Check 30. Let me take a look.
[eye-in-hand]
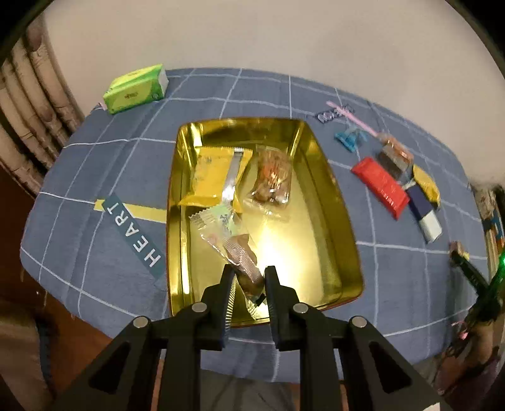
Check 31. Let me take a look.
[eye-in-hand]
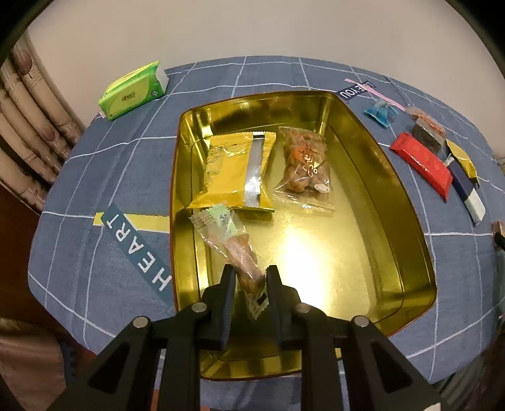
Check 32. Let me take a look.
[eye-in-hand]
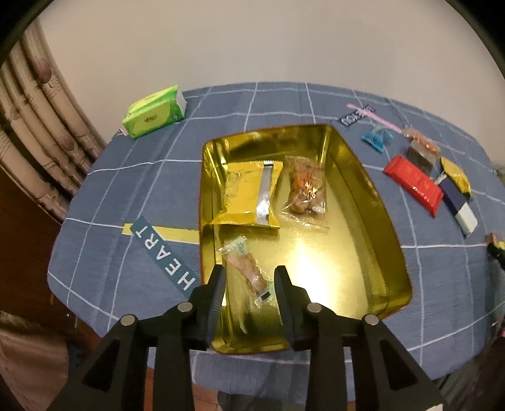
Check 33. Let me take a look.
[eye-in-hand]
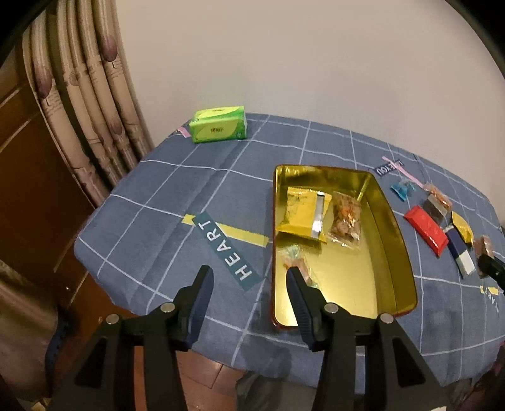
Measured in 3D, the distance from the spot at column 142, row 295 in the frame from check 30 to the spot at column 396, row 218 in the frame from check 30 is 360 millimetres.
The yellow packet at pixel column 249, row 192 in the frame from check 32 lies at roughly 215 millimetres from the camera.
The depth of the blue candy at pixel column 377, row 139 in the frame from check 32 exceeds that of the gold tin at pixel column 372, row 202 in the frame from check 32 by 79 millimetres.
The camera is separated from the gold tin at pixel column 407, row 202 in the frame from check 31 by 113 millimetres.
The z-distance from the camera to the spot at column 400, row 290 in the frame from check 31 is 126 millimetres.
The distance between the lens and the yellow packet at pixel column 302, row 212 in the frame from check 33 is 269 millimetres.
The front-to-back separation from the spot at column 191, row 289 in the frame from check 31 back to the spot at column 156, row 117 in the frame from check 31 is 134 millimetres.
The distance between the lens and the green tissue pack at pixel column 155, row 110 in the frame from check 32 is 320 millimetres.
